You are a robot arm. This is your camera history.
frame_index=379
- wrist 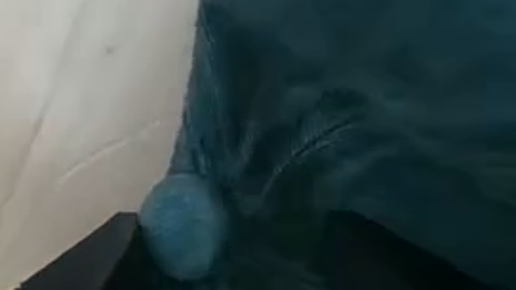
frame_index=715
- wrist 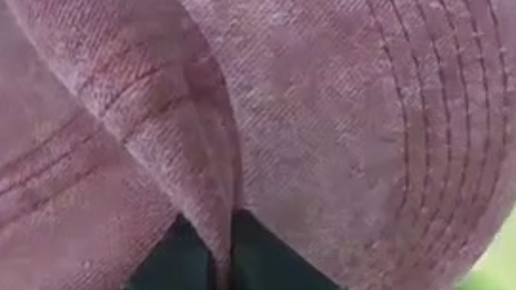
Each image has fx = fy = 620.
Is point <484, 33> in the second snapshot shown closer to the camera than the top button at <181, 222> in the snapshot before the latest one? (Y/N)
N
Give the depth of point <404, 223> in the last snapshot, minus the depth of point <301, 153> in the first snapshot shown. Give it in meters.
0.025
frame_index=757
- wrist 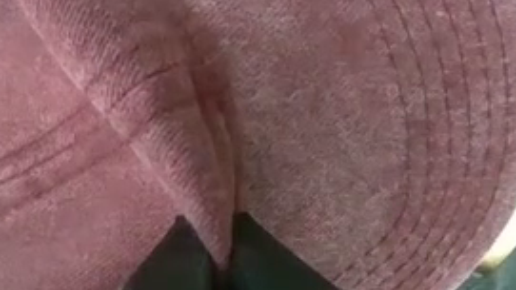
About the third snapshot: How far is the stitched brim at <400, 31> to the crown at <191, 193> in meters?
0.055
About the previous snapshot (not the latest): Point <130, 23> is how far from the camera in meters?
0.097
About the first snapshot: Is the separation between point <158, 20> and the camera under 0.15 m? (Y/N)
Y
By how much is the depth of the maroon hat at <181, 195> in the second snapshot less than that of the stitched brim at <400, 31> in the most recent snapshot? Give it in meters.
0.029
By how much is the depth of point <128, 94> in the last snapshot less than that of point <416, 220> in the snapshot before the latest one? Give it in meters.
0.033
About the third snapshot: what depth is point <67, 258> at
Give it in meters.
0.119
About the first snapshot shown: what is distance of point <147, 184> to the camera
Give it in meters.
0.109
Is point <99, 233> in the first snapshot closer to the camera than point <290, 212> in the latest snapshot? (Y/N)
Y
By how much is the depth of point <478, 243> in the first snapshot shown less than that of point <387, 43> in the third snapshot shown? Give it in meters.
0.020
